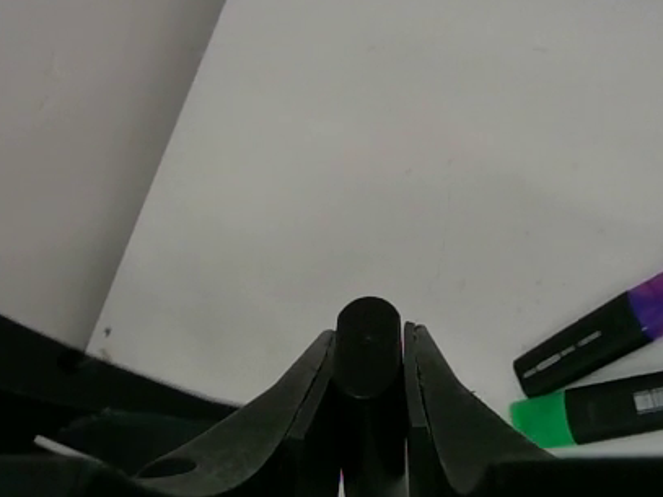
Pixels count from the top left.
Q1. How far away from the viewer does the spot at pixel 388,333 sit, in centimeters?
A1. Its depth is about 12.0cm.

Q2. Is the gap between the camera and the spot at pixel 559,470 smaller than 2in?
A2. yes

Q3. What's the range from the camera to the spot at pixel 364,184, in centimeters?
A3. About 46.4cm from the camera.

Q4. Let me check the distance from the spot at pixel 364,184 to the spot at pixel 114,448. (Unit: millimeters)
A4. roughly 307mm

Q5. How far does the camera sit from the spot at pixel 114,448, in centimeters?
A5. 18.8cm or so.

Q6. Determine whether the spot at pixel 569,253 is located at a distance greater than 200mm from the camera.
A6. yes

